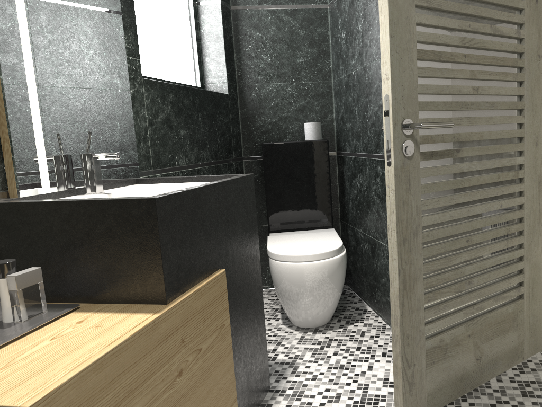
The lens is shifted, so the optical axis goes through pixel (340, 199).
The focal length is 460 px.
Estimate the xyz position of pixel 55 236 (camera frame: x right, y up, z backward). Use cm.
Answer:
(-87, -11, -142)

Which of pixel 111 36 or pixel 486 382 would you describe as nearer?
pixel 111 36

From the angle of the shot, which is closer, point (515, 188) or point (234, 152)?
point (515, 188)

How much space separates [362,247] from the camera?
3284 mm

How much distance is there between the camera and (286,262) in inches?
106

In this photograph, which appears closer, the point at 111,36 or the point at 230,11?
the point at 111,36

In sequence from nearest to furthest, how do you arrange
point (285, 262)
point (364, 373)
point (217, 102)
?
point (364, 373) → point (285, 262) → point (217, 102)

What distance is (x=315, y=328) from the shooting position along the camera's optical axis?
2.94 meters

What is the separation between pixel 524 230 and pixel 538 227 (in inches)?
4.7

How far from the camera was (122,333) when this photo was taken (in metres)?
1.19

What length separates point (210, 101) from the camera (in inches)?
121

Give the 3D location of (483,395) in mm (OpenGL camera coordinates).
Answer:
(651, -889, -2106)

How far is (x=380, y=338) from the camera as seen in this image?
108 inches

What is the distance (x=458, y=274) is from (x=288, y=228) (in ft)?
5.65

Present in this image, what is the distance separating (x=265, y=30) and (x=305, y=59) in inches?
14.2

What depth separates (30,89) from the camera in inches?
63.5

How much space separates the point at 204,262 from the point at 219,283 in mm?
111

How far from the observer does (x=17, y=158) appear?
1.55 m

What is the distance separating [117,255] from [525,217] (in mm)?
1839

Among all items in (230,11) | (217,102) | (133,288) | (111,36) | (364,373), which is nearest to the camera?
(133,288)

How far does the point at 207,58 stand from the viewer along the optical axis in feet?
11.0

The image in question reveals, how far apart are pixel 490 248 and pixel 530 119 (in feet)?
2.19

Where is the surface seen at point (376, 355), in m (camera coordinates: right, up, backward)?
(0.20, -0.85, -2.54)
